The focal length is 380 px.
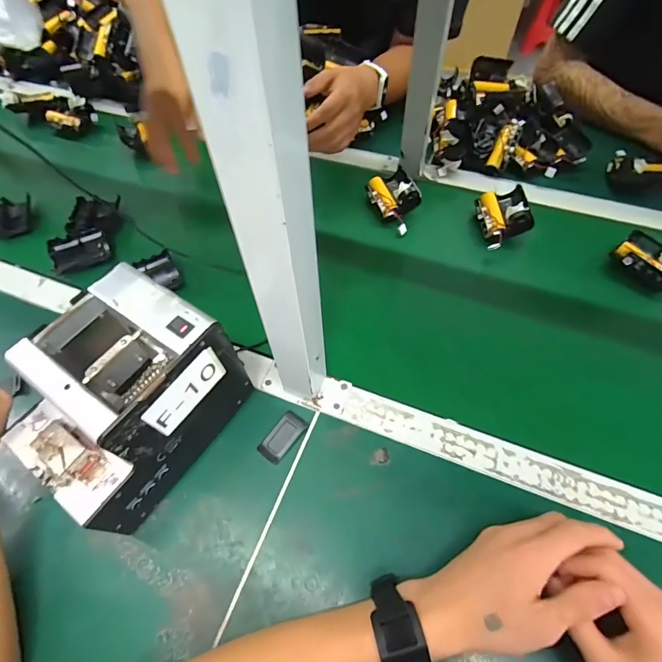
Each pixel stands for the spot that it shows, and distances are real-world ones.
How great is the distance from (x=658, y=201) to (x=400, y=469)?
60.7 centimetres

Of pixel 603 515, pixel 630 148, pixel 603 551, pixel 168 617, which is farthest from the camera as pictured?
pixel 630 148

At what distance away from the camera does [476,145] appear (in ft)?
2.06

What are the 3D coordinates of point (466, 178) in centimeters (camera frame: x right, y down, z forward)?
(22.8, -25.7, 64.2)

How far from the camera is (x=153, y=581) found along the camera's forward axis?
0.34 meters

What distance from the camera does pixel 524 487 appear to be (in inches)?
14.84

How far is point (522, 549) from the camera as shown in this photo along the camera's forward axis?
296 mm

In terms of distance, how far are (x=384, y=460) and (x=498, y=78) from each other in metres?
0.73

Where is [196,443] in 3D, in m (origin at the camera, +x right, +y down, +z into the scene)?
(-0.140, 0.117, 0.398)

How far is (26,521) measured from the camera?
0.37 meters

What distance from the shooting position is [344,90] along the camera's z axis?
0.54 m

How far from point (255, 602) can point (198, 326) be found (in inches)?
9.75

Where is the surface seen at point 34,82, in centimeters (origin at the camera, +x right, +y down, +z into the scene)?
(-66.3, -55.6, 85.3)

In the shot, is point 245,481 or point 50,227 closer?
point 245,481

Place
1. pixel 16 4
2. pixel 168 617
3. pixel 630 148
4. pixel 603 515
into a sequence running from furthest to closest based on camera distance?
pixel 630 148
pixel 603 515
pixel 168 617
pixel 16 4

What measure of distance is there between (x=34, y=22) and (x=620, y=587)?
469 mm

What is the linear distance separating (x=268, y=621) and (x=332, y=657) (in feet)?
0.25

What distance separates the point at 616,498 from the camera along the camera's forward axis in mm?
368

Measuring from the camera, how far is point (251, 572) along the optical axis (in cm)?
34.7

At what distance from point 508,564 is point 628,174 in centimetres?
62.6

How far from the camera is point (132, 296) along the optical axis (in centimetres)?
33.3

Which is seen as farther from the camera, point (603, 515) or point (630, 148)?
point (630, 148)

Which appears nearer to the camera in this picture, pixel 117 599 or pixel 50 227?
pixel 117 599
